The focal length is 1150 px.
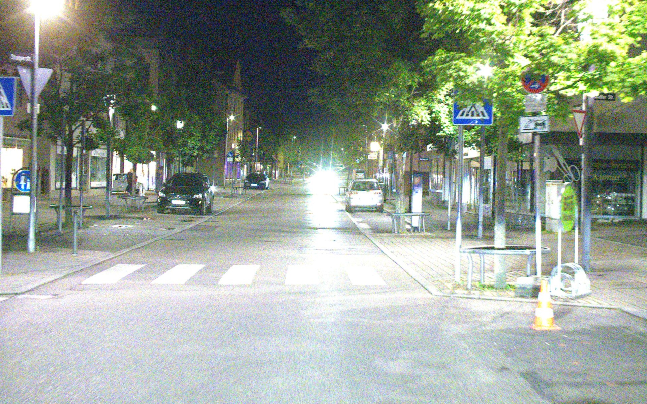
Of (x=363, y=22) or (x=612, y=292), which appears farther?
(x=363, y=22)

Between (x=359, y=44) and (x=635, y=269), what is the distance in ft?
48.7

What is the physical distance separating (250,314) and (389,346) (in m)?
2.96

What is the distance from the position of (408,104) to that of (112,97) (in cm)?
903

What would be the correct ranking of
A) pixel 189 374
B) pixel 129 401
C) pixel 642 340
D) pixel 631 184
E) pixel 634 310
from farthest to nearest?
pixel 631 184, pixel 634 310, pixel 642 340, pixel 189 374, pixel 129 401

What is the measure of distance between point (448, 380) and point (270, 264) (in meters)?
12.8

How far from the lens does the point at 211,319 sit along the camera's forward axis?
13.0 meters

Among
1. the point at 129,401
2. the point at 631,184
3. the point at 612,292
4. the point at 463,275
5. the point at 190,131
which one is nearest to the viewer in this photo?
the point at 129,401

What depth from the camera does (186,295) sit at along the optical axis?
617 inches

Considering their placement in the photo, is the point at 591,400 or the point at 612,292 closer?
the point at 591,400

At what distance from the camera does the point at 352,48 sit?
3266 cm

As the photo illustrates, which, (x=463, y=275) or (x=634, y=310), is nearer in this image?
(x=634, y=310)

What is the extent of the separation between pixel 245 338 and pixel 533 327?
313 centimetres

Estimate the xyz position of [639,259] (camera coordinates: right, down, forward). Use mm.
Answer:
(5974, 1154, 21707)

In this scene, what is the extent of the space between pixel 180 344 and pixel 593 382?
4.02 meters

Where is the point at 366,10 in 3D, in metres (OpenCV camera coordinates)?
(1.24, -5.17, 32.01)

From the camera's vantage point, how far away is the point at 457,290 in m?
16.3

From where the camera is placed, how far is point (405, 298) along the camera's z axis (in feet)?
50.9

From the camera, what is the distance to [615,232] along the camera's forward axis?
30608mm

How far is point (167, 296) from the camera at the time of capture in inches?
616

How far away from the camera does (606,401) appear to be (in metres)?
8.23

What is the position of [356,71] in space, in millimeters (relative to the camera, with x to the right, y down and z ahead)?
(963, -3501, 32160)

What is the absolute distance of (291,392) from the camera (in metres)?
8.50
